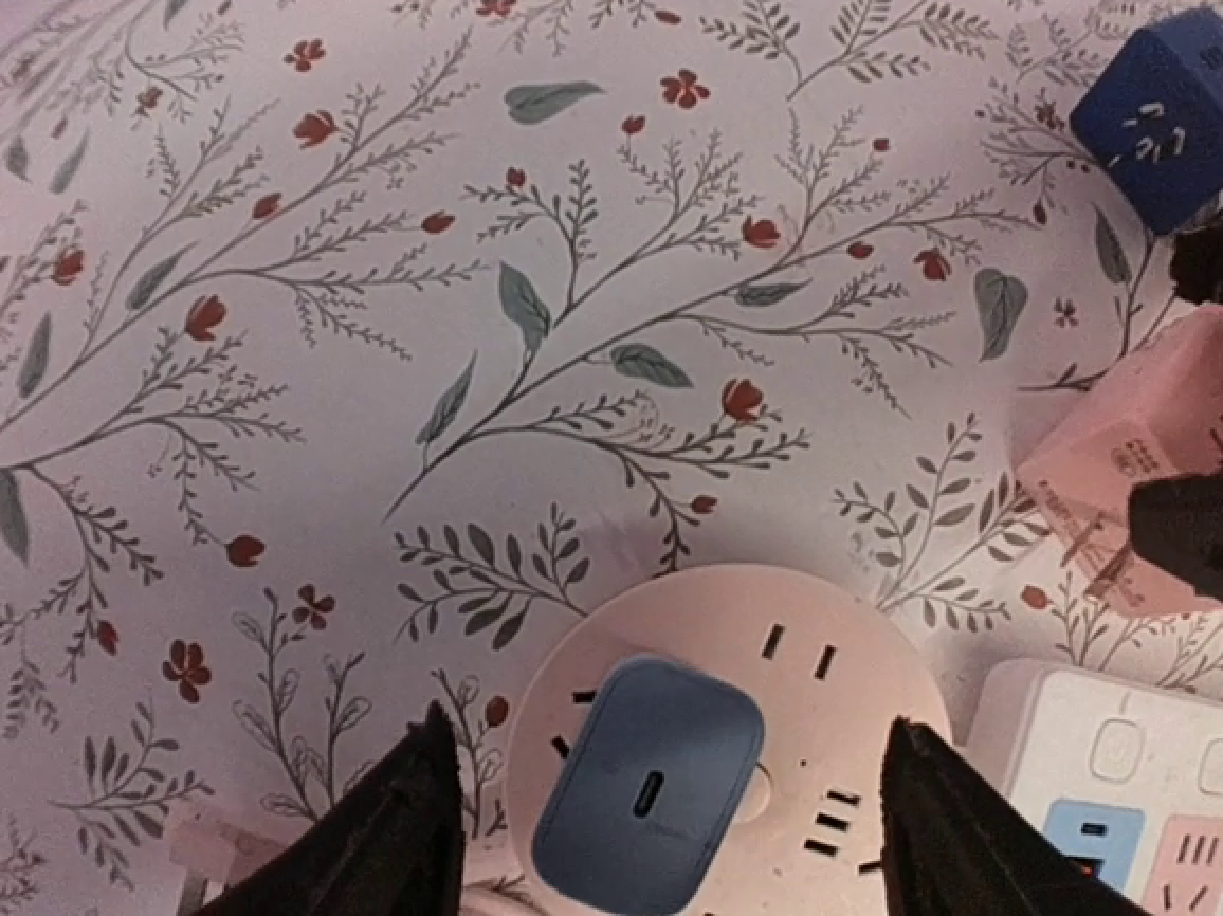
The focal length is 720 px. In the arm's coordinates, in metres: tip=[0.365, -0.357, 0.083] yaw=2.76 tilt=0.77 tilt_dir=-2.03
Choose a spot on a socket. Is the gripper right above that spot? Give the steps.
Socket: at (1188, 878)
Spot straight below the gripper: (668, 753)
Gap right in the picture ~ 0.143 m
Gap up in the picture ~ -0.062 m
Picture right, in the arm's axes = (cos(yaw), sin(yaw)) = (cos(2.76), sin(2.76)) = (-0.928, 0.372)
Picture up, in the arm's axes = (-sin(yaw), cos(yaw)) = (-0.372, -0.928)
Move = gap right * picture right + gap up * picture up = 0.143 * (-0.928, 0.372) + (-0.062) * (-0.372, -0.928) = (-0.110, 0.111) m
Target = tip + move = (0.365, -0.357) + (-0.110, 0.111) = (0.255, -0.246) m
Distance to move = sqrt((-0.110)**2 + 0.111**2) = 0.156 m
Lined up (within 0.02 m)? 0.156 >= 0.02, so no
